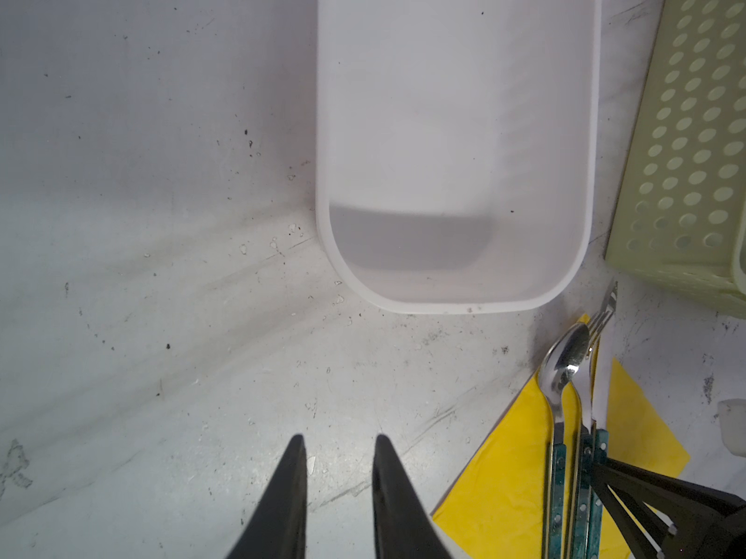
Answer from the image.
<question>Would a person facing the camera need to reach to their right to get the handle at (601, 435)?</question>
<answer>no</answer>
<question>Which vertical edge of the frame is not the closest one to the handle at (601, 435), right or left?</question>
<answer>left</answer>
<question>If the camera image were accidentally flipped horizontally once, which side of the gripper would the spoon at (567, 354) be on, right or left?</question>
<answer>left</answer>
